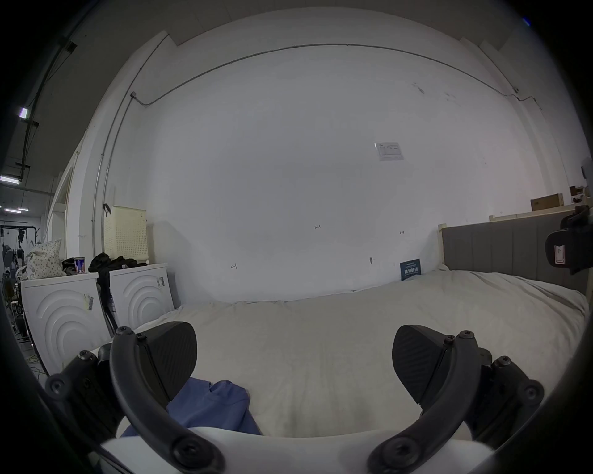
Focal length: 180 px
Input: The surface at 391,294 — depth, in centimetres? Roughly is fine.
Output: 83
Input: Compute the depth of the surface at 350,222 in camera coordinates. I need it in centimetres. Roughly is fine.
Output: 116
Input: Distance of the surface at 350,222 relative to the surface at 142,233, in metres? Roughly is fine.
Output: 1.72
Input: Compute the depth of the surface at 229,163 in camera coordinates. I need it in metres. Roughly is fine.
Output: 1.26
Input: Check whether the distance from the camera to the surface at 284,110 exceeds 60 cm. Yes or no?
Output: Yes
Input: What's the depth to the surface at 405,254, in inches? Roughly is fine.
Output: 44
